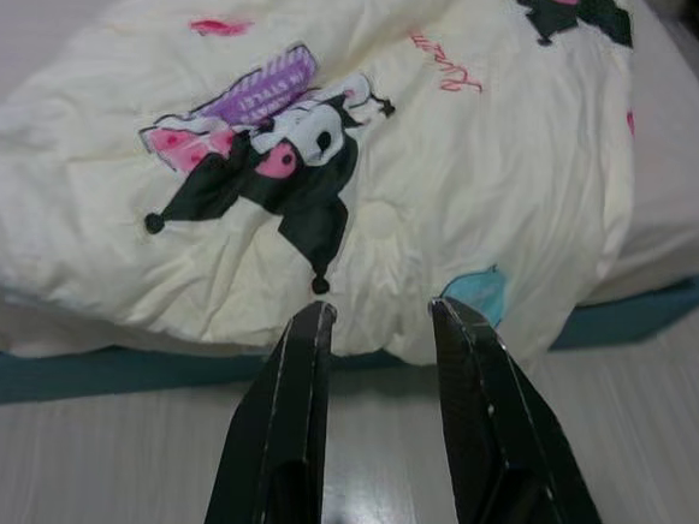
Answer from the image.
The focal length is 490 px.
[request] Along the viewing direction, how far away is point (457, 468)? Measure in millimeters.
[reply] About 85 mm
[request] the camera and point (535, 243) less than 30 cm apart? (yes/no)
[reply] No
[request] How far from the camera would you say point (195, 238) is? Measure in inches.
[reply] About 16.6 in
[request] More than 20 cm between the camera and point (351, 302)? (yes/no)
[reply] Yes
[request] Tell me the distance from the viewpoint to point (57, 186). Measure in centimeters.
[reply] About 40.4 cm
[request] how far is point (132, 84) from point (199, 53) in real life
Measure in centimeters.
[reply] About 7.5 cm
